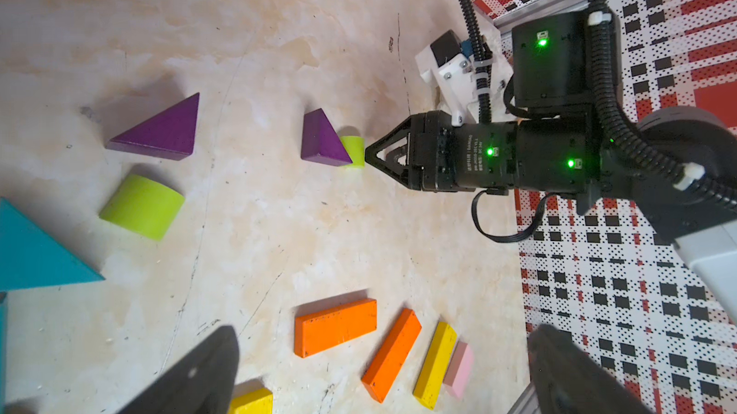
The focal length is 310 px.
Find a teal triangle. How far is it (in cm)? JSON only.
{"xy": [31, 263], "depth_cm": 14.8}
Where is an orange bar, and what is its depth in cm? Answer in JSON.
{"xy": [325, 328], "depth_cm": 28.1}
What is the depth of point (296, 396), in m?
0.27
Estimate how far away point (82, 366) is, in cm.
17.8
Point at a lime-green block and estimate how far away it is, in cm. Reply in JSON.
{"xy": [144, 206], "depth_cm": 19.4}
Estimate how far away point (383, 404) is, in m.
0.34
